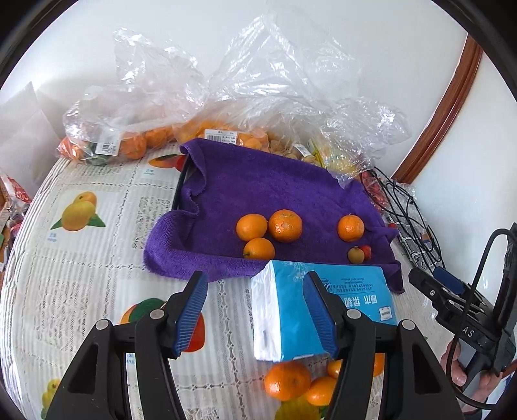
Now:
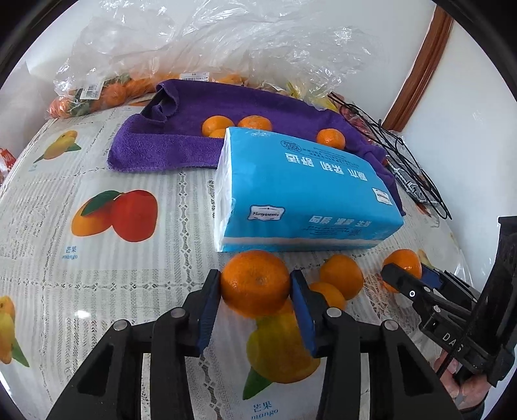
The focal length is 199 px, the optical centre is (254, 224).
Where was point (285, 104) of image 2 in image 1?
[310, 173]
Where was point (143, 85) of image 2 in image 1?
[165, 136]
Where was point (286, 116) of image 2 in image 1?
[310, 187]
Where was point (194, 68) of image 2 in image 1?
[221, 126]
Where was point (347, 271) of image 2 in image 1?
hidden
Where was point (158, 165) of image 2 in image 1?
hidden
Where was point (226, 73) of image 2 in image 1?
[254, 135]
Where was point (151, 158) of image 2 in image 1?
[193, 272]
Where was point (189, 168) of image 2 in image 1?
[227, 277]
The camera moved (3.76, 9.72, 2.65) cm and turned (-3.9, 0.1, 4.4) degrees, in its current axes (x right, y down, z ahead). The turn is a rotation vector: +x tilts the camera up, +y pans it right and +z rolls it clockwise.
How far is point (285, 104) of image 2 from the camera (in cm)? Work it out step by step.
In image 1: (310, 173)
Lens distortion: too large to triangulate
Estimated depth ~ 31.6 cm
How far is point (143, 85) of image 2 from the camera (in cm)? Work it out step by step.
In image 1: (165, 136)
Lens distortion: too large to triangulate
Estimated depth ~ 25.5 cm
